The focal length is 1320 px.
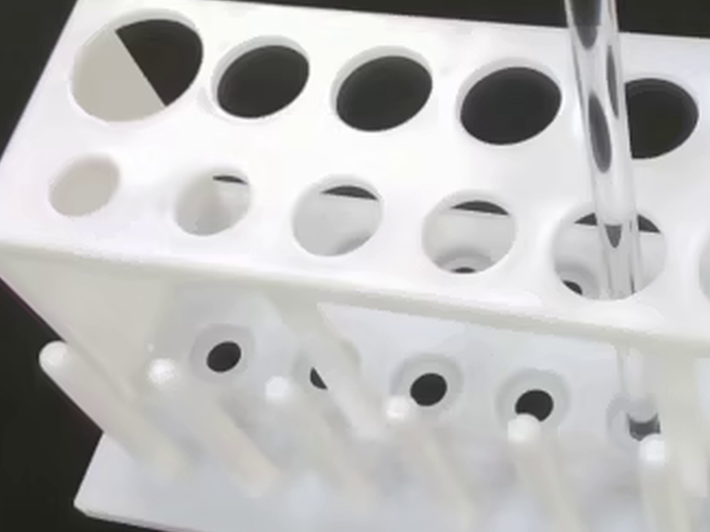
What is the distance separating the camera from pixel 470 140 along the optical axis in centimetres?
27.2

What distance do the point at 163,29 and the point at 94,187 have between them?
5.0 cm

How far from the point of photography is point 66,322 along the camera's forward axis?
323mm

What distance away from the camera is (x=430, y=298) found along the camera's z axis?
0.837 feet

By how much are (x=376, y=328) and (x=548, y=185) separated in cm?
10.4

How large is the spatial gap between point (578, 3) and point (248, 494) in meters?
0.174

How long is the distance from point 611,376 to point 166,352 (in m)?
0.120

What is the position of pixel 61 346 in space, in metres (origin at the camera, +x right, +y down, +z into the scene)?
(-0.063, 0.018, 0.297)

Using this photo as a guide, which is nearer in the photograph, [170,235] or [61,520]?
[170,235]

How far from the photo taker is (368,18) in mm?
298

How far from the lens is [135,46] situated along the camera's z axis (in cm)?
34.3

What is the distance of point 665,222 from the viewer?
24.9 centimetres

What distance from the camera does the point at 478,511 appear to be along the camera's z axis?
31.8 cm

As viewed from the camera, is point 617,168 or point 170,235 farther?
point 170,235

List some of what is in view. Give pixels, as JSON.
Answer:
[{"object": "glass rod", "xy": [596, 129]}]

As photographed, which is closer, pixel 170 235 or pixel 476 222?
pixel 170 235

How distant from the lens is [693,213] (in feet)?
0.815

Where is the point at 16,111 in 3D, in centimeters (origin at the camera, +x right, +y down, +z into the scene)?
(-10.6, -4.8, 43.8)
